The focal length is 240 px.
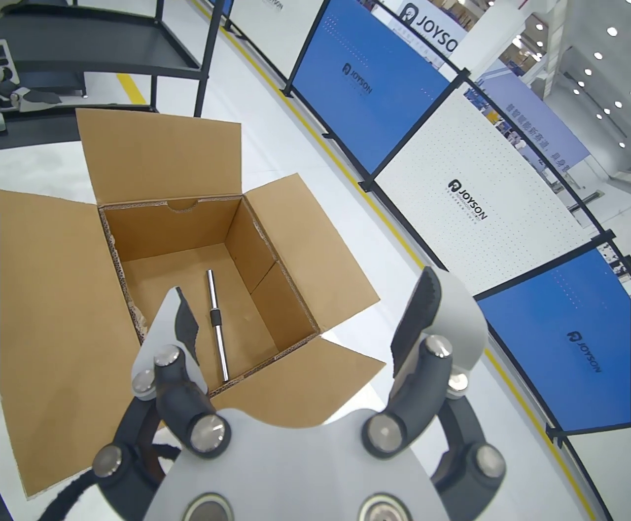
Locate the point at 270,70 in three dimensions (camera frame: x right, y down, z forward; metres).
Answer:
(-0.445, -2.155, 2.600)

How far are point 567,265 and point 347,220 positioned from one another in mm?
1649

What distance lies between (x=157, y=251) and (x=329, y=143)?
2.306 m

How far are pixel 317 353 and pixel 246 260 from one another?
0.254m

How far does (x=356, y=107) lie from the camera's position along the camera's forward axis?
6.814 feet

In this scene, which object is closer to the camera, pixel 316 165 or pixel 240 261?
pixel 240 261

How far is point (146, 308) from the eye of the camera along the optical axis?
42.3 cm

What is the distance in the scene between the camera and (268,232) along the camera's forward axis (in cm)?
43.5

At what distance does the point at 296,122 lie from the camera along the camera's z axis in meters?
2.292

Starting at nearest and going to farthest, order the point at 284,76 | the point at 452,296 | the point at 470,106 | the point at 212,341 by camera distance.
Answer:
the point at 452,296 < the point at 212,341 < the point at 470,106 < the point at 284,76

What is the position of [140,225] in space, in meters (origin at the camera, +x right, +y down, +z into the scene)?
(-0.282, -0.056, 0.389)

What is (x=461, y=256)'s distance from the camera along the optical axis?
6.881 feet

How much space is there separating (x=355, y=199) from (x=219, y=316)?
1.866 m

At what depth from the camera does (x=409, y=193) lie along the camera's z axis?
7.173 feet

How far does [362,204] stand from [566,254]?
61.06 inches

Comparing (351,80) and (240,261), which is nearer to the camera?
(240,261)

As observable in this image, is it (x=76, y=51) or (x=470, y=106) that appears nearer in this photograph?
(x=76, y=51)

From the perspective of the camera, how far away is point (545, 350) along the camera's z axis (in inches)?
72.95

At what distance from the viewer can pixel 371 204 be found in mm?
2233

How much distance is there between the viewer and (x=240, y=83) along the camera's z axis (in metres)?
2.174

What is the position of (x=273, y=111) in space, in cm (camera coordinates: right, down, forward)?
(-34.1, -139.7, 219.0)

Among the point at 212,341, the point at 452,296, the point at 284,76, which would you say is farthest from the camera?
the point at 284,76

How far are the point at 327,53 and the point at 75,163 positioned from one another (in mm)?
2397
